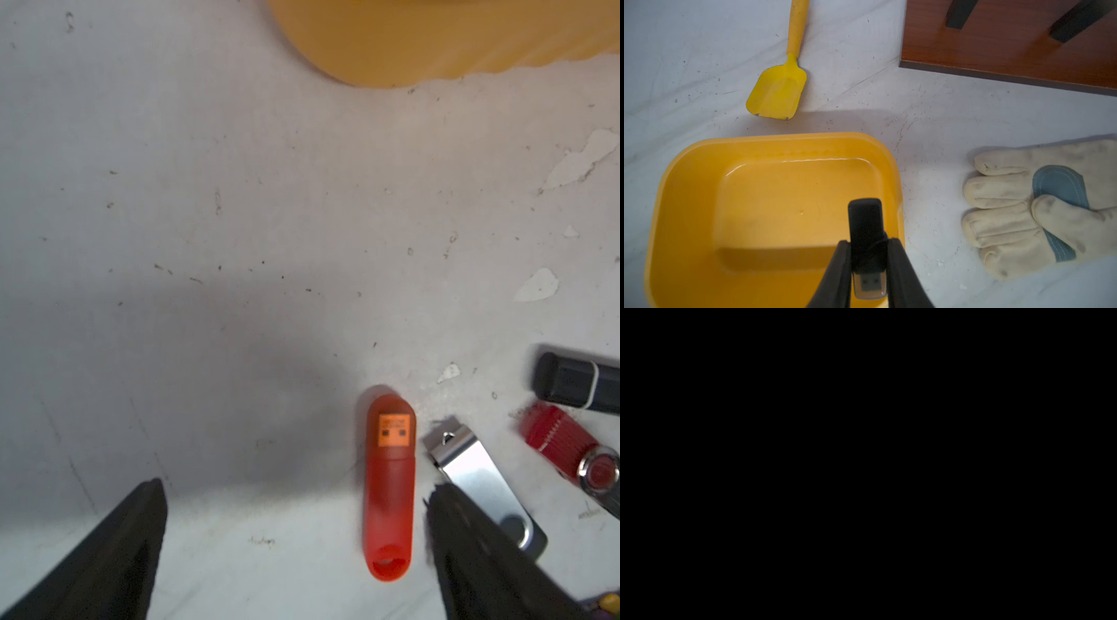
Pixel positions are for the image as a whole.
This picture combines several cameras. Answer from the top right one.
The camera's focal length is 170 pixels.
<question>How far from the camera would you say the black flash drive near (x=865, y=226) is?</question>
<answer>roughly 3.4 inches</answer>
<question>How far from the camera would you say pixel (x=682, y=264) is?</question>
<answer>roughly 7.4 inches</answer>
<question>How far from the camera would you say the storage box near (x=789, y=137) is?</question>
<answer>roughly 7.5 inches</answer>
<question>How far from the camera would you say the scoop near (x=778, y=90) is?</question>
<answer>roughly 10.3 inches</answer>
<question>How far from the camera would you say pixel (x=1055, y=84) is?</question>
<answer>roughly 10.1 inches</answer>
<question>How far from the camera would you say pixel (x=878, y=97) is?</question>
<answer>roughly 10.5 inches</answer>
